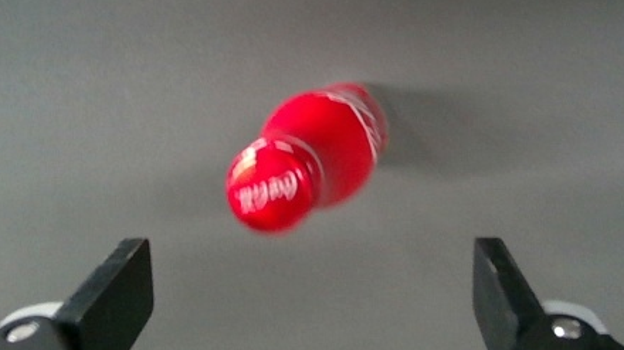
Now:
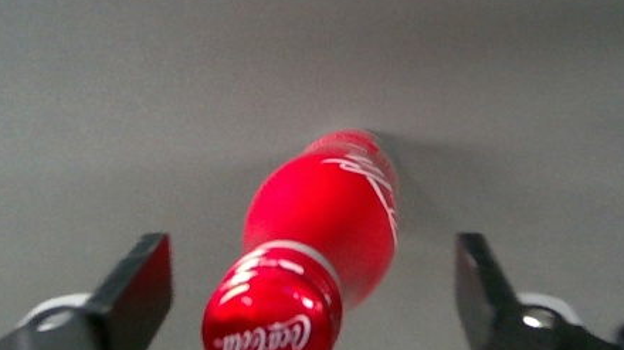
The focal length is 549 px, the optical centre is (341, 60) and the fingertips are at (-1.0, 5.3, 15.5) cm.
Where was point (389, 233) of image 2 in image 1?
[368, 147]
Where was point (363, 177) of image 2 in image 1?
[348, 106]
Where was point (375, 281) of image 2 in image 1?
[359, 182]
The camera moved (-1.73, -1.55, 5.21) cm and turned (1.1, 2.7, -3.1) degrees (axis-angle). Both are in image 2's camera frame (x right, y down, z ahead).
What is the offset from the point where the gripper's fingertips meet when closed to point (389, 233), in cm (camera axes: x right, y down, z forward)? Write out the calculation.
In image 1: (368, 147)
Lens distortion: small
Corrected for the turn = (368, 147) rotated by (-1.1, -2.7, 3.1) degrees = (337, 158)
Parallax in y = 158 - 233 = -75 px
Pixels from centre = 158 - 60 = 98 px
Depth = (focal length * move down - pixels from centre * move ahead) / parallax = (549 * (-1.55) - 98 * 5.21) / (-75) = (-850.95 - 510.58) / (-75) = -1361.53 / (-75) = 18.2 cm
Right of the camera = (x - centre x) * depth / focal length = (389 - 341) * 18.2 / 549 = 1.6 cm
Down from the camera = (y - centre y) * depth / focal length = (233 - 60) * 18.2 / 549 = 5.7 cm
From the fingertips = (right, down, depth) - fingertips = (1.6, 5.7, 18.2) - (-1.0, 5.3, 15.5) = (2.6, 0.4, 2.7) cm
Is that point where the fingertips would close? no
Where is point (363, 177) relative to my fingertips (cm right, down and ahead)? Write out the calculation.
In image 1: (348, 106)
Lens distortion: small
Corrected for the turn = (348, 106) rotated by (-1.1, -2.7, 3.1) degrees = (319, 116)
Parallax in y = 116 - 177 = -61 px
Pixels from centre = 116 - 60 = 56 px
Depth = (focal length * move down - pixels from centre * move ahead) / parallax = (549 * (-1.55) - 56 * 5.21) / (-61) = (-850.95 - 291.76) / (-61) = -1142.71 / (-61) = 18.7 cm
Right of the camera = (x - centre x) * depth / focal length = (363 - 341) * 18.7 / 549 = 0.7 cm
Down from the camera = (y - centre y) * depth / focal length = (177 - 60) * 18.7 / 549 = 4.0 cm
From the fingertips = (right, down, depth) - fingertips = (0.7, 4.0, 18.7) - (-1.0, 5.3, 15.5) = (1.7, -1.3, 3.2) cm
Is that point where the fingertips would close? no
